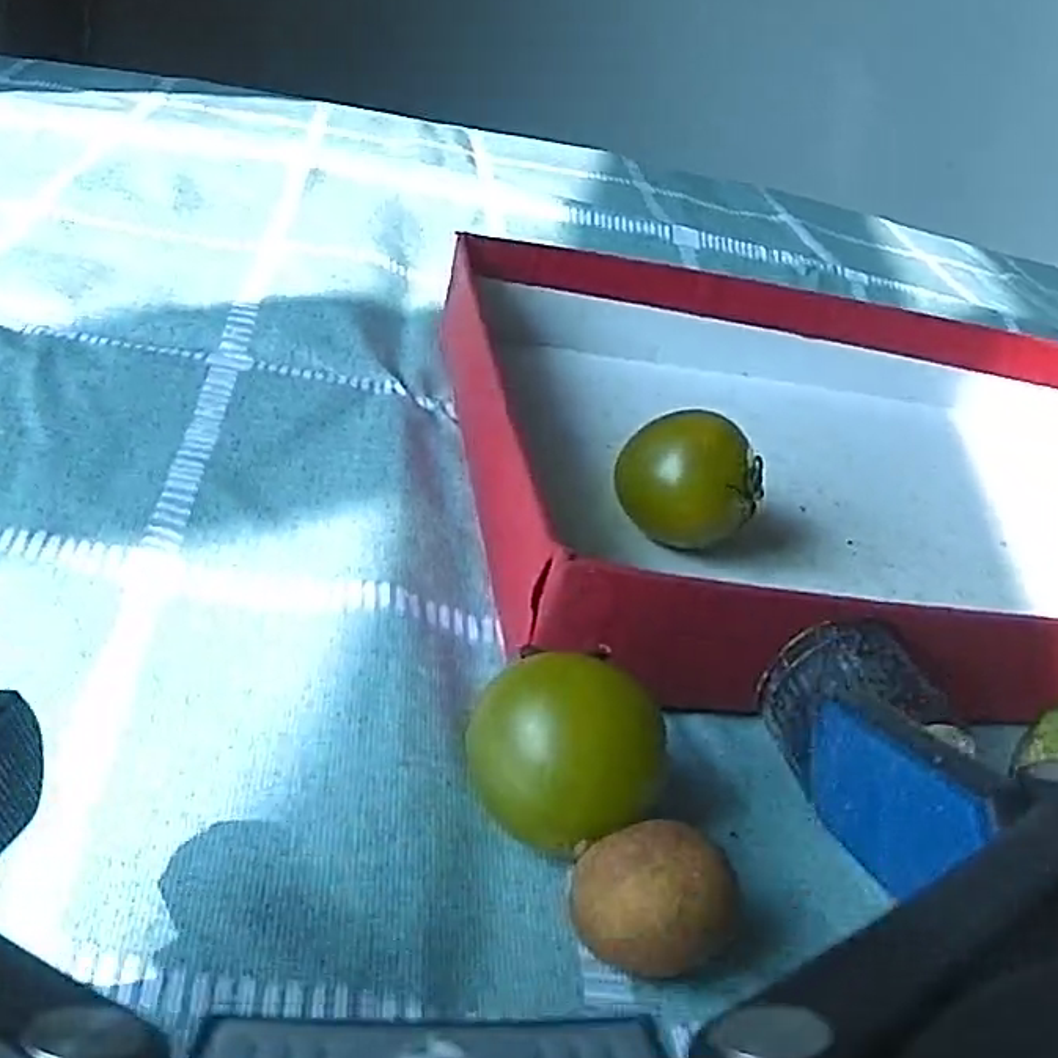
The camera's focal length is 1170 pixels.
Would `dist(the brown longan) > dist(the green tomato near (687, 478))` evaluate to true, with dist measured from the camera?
No.
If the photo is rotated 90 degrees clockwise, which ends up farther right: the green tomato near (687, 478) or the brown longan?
The green tomato.
